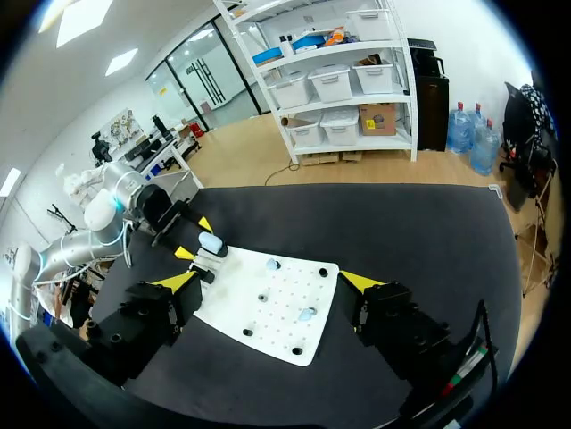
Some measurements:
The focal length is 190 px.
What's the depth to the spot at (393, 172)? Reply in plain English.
Along the camera's viewing axis, the spot at (393, 172) is 50.8 inches out.
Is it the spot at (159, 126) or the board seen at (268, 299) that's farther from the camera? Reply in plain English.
Between the spot at (159, 126) and the board seen at (268, 299), the object deeper in the scene is the spot at (159, 126).
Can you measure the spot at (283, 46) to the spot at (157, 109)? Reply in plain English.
The estimated distance from the spot at (157, 109) to the spot at (283, 46) is 170.3 inches.
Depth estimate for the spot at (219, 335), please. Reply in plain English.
The scene depth at the spot at (219, 335) is 9.9 inches.
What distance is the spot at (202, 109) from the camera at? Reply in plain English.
The depth of the spot at (202, 109) is 147.3 inches.
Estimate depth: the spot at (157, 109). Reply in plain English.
The camera sees the spot at (157, 109) at a depth of 146.1 inches.
